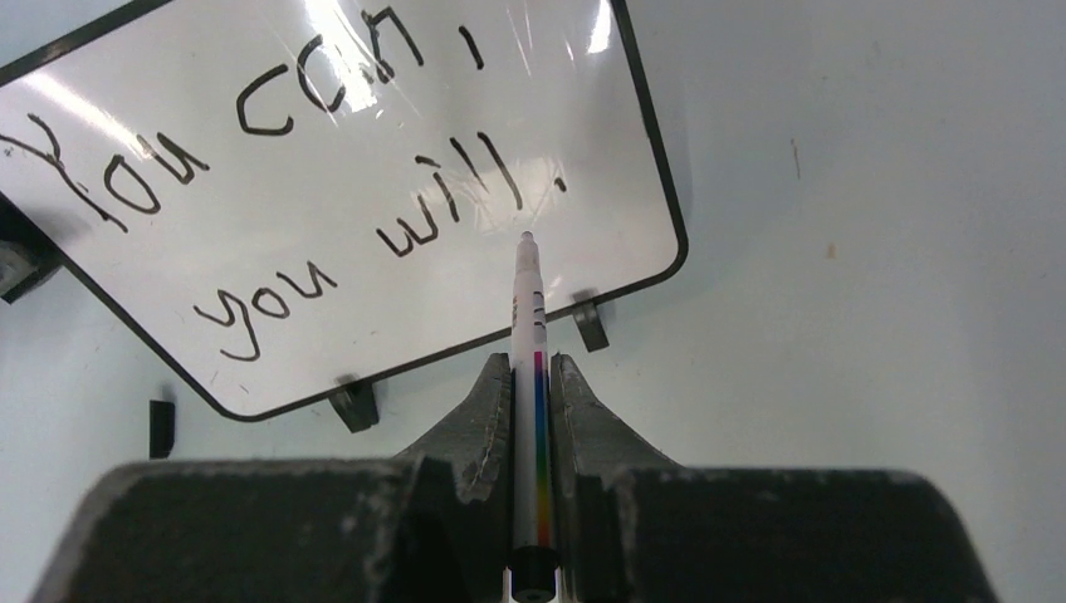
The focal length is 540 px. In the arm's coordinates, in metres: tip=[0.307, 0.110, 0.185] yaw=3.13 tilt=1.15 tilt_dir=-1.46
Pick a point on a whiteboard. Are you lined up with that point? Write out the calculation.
Whiteboard: at (287, 162)
Spot straight below the gripper: (535, 365)
Offset right in the picture ≈ -0.131 m
Offset up in the picture ≈ 0.103 m
Picture right, in the arm's axes = (cos(yaw), sin(yaw)) = (cos(3.13), sin(3.13)) = (-1.000, 0.012)
Picture up, in the arm's axes = (-sin(yaw), cos(yaw)) = (-0.012, -1.000)
Move = offset right * picture right + offset up * picture up = -0.131 * (-1.000, 0.012) + 0.103 * (-0.012, -1.000) = (0.130, -0.105) m
Target = tip + move = (0.307, 0.110) + (0.130, -0.105) = (0.437, 0.005) m
Distance to move = sqrt(0.130^2 + (-0.105)^2) = 0.167 m
Lined up (within 0.02 m)? 0.167 >= 0.02, so no
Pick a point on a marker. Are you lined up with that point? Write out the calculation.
Marker: at (534, 558)
Spot straight below the gripper: (535, 365)
Offset right in the picture ≈ 0.014 m
Offset up in the picture ≈ -0.040 m
Picture right, in the arm's axes = (cos(yaw), sin(yaw)) = (cos(3.13), sin(3.13)) = (-1.000, 0.012)
Picture up, in the arm's axes = (-sin(yaw), cos(yaw)) = (-0.012, -1.000)
Move = offset right * picture right + offset up * picture up = 0.014 * (-1.000, 0.012) + (-0.040) * (-0.012, -1.000) = (-0.014, 0.040) m
Target = tip + move = (0.307, 0.110) + (-0.014, 0.040) = (0.293, 0.150) m
Distance to move = sqrt((-0.014)^2 + 0.040^2) = 0.042 m
Lined up (within 0.02 m)? 0.042 >= 0.02, so no
